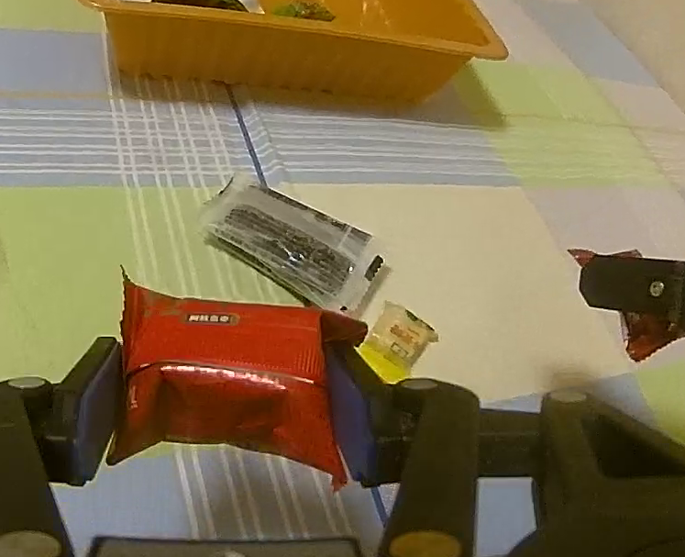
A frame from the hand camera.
Which one's nearer, the spot at pixel column 537, row 25 or the spot at pixel column 431, row 22?
[1] the spot at pixel column 431, row 22
[2] the spot at pixel column 537, row 25
[1] the spot at pixel column 431, row 22
please estimate depth for the spot at pixel column 341, row 61
[1] 27.9 cm
[2] 19.0 cm
[3] 41.1 cm
[3] 41.1 cm
Give the depth of the spot at pixel column 417, row 304 relative to the camera.
[1] 54.2 cm
[2] 34.9 cm
[3] 22.5 cm
[2] 34.9 cm
Can you tell how far the spot at pixel column 559, row 61 is from the camera?
[1] 98.5 cm
[2] 59.4 cm
[3] 163.3 cm
[4] 270.8 cm
[2] 59.4 cm
Compute the depth of the spot at pixel column 234, row 5 in camera coordinates.
[1] 43.5 cm
[2] 24.8 cm
[1] 43.5 cm
Determine whether the spot at pixel column 546, row 81 is located at a distance greater than 120 cm from the camera.
[1] Yes
[2] No
[2] No
What's the distance between the spot at pixel column 537, row 25 and the spot at pixel column 341, row 61?
[1] 31.8 cm
[2] 80.9 cm
[3] 129.0 cm
[4] 50.7 cm
[1] 31.8 cm
